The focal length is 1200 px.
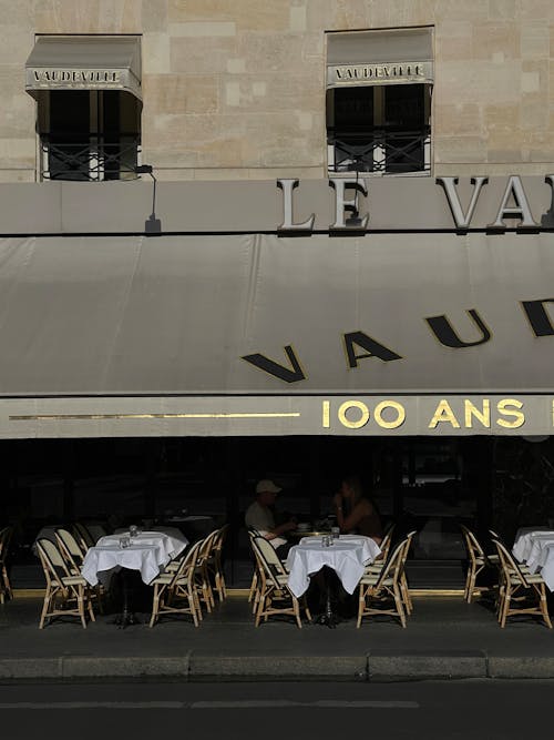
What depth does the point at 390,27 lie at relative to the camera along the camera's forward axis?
14.6 m

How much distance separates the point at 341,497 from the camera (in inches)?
560

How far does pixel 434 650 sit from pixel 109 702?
305cm

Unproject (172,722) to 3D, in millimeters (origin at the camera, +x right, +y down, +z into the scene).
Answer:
(-770, 2592, 8828)

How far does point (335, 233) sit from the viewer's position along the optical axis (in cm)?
1442

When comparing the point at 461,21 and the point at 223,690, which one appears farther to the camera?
the point at 461,21

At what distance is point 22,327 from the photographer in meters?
12.9

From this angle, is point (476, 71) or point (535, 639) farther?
point (476, 71)

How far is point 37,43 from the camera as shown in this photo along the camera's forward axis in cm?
1486

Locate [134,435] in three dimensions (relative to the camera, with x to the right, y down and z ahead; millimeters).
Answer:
(-1379, 633, 11625)

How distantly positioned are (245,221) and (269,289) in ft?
4.71

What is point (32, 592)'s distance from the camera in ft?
47.9

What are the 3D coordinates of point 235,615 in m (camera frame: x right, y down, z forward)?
(-0.45, 2.66, 13.02)

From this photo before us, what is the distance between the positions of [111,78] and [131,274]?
2361 mm

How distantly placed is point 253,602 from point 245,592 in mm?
735

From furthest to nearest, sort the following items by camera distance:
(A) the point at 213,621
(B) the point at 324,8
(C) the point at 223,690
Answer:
(B) the point at 324,8 → (A) the point at 213,621 → (C) the point at 223,690

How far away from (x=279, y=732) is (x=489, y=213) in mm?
7693

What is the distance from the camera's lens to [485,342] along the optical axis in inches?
486

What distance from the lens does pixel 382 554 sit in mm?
13211

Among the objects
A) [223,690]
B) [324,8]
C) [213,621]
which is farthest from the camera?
[324,8]

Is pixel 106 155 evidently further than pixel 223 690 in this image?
Yes

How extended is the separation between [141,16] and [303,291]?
4360 mm

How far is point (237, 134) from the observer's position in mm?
14930
